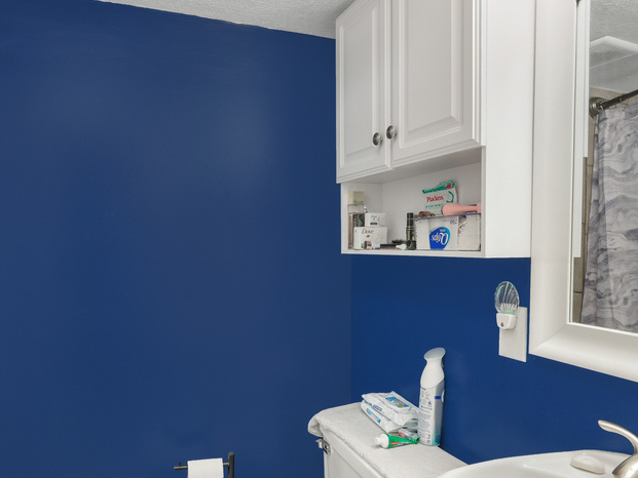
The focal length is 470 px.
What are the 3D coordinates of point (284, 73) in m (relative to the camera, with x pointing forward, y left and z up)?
(1.96, 0.15, 0.69)

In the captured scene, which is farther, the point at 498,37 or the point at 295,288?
the point at 295,288

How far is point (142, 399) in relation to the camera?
1743mm

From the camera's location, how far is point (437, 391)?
1.48m

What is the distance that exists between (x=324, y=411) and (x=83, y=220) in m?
1.13

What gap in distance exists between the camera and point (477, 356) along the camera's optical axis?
1.41m

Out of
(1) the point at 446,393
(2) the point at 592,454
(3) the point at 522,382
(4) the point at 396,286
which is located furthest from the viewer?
(4) the point at 396,286

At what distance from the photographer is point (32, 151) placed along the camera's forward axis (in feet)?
5.26

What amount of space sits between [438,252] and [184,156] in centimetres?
105

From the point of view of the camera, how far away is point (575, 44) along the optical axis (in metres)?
1.11

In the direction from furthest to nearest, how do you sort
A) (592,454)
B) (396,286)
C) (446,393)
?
(396,286), (446,393), (592,454)

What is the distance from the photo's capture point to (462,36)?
1169 millimetres

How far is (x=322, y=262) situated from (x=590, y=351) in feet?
3.75

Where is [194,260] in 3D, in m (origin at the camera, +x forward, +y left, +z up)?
(1.83, 0.50, -0.08)

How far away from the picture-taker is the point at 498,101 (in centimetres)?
114

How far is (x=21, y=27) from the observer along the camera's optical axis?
5.21 feet

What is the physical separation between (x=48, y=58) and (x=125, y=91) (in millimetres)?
279

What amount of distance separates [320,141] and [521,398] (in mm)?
1254

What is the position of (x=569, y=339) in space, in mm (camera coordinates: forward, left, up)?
(1115, -567, -229)

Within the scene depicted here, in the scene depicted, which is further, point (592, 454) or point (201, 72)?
point (201, 72)

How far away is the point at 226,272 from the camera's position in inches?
73.8

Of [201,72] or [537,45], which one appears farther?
[201,72]

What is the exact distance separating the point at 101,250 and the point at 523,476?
149cm
